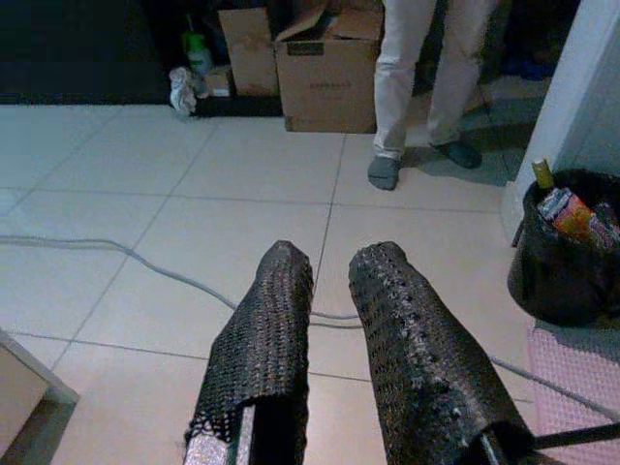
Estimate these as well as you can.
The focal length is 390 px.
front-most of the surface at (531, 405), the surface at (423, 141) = surface at (531, 405)
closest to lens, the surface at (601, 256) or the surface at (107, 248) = surface at (601, 256)
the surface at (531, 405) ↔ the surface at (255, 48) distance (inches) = 52.3
